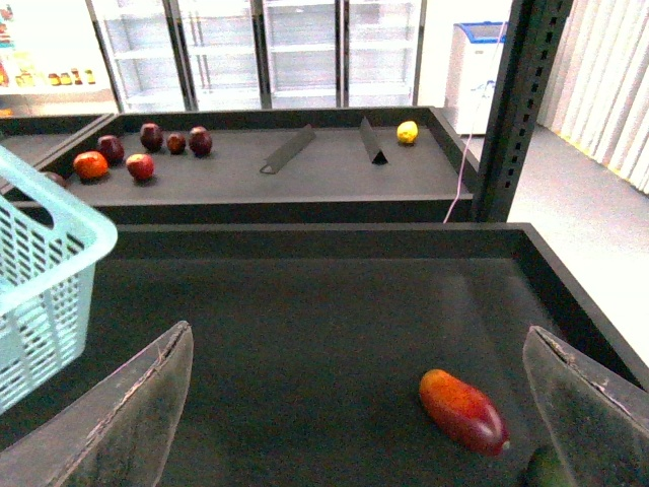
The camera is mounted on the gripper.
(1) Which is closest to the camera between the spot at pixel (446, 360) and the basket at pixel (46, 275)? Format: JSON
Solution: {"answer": "basket at pixel (46, 275)"}
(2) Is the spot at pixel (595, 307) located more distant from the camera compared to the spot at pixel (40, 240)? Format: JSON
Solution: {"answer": true}
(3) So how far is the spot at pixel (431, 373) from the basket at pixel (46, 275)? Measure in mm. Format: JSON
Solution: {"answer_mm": 447}
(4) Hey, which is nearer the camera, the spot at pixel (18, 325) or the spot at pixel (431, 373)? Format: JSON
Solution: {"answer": "spot at pixel (18, 325)"}
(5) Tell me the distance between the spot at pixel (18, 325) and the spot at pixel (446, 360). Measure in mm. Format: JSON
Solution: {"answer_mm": 519}
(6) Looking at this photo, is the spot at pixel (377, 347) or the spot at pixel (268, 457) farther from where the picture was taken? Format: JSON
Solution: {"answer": "spot at pixel (377, 347)"}
